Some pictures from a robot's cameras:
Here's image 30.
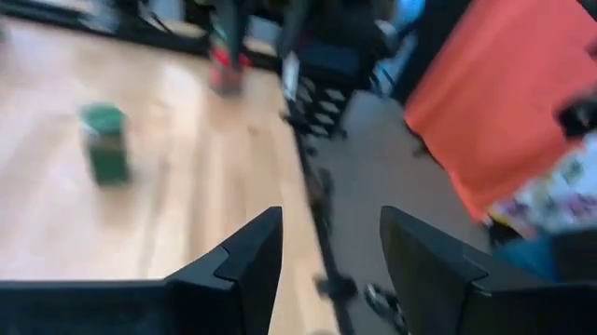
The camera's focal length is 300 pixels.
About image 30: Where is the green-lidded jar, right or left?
Left.
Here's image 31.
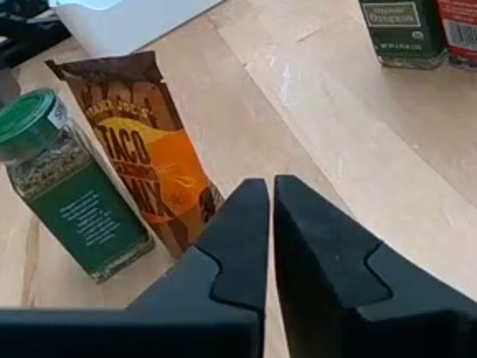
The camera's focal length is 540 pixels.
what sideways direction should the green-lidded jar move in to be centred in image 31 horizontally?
Right.
